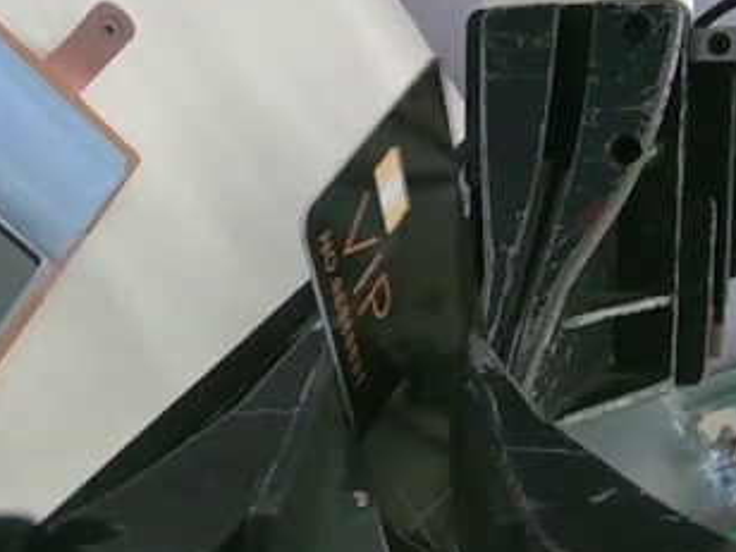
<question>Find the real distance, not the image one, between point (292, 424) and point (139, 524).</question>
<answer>around 2.9 centimeters</answer>
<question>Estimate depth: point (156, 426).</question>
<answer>around 39.8 centimeters</answer>
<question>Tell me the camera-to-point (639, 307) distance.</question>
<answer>around 23.7 centimeters</answer>
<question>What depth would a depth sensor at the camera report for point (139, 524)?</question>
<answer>around 7.7 centimeters</answer>
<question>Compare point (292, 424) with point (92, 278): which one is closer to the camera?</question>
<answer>point (292, 424)</answer>
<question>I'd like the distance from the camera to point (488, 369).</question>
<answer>around 12.9 centimeters</answer>
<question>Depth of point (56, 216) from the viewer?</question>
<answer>around 39.0 centimeters</answer>
